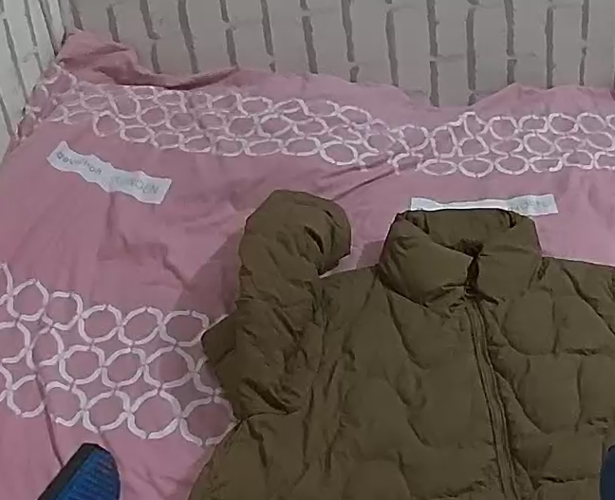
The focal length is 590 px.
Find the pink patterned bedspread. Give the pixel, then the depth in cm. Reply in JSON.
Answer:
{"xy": [52, 343], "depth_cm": 80.4}

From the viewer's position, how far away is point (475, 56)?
48.47 inches

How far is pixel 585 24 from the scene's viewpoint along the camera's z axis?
1.154m

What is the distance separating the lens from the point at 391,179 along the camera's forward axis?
999 millimetres

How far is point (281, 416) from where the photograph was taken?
1.989 feet

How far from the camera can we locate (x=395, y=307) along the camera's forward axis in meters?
0.729

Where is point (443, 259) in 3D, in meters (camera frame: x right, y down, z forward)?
(0.181, 0.012, 0.769)

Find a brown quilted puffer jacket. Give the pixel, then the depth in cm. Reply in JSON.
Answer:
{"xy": [422, 487], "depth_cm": 51.1}

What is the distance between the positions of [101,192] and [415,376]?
0.688 metres

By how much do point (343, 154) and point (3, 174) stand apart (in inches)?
26.31

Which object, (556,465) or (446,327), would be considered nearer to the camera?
(556,465)

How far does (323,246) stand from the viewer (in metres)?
0.807

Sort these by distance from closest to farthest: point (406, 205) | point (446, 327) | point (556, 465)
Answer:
point (556, 465)
point (446, 327)
point (406, 205)

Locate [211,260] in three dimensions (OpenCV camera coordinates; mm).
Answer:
(-154, 16, 929)

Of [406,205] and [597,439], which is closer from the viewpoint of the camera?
[597,439]

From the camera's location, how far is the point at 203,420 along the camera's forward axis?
683 millimetres

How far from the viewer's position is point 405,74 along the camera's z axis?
4.169 feet

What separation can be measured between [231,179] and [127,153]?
0.239 meters

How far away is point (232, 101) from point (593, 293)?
0.837 metres
